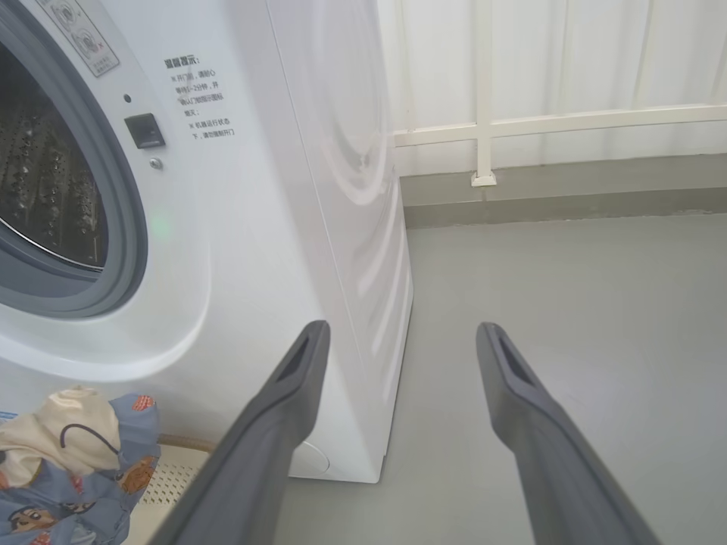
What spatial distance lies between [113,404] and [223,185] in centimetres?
26.2

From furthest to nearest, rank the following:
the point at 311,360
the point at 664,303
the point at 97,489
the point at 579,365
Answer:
the point at 664,303 > the point at 579,365 > the point at 97,489 > the point at 311,360

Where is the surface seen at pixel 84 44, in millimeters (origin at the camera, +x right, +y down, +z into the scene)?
(-178, -146, 254)

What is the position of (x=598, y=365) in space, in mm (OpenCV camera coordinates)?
(385, 151, 574)

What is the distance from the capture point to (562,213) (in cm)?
98.7

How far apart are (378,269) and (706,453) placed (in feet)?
1.618

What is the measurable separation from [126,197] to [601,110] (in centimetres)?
113.9

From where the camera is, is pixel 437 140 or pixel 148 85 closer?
pixel 148 85

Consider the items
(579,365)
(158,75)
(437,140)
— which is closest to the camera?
(158,75)

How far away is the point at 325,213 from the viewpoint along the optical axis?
327mm

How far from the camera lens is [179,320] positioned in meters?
0.374

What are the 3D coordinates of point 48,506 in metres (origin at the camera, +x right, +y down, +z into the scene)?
(-0.264, 0.196, 0.304)

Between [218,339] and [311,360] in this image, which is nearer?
[311,360]

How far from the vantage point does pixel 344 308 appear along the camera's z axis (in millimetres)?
361

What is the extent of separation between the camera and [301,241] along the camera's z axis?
283 millimetres

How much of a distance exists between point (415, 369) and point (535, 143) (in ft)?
2.922

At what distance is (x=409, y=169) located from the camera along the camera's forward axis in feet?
4.052

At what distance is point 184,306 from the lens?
36.1cm

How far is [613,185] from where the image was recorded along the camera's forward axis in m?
0.970

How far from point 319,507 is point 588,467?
0.511 m

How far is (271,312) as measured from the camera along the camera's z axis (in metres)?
0.322

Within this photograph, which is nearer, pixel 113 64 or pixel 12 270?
pixel 113 64

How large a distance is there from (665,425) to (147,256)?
2.173ft
